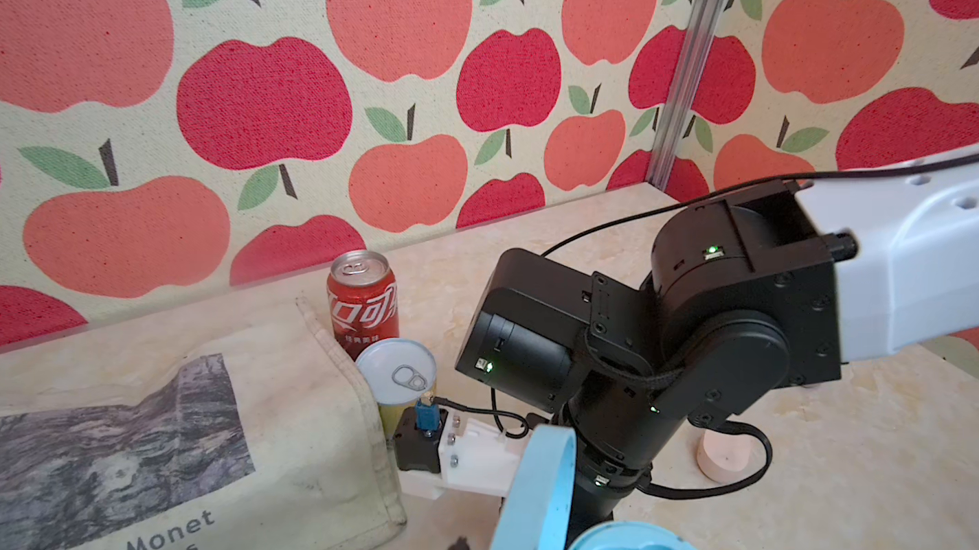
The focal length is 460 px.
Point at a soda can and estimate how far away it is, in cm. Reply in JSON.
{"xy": [363, 283], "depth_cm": 41.7}
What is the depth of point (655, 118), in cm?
89.1
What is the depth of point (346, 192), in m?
0.630
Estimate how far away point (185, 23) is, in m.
0.453
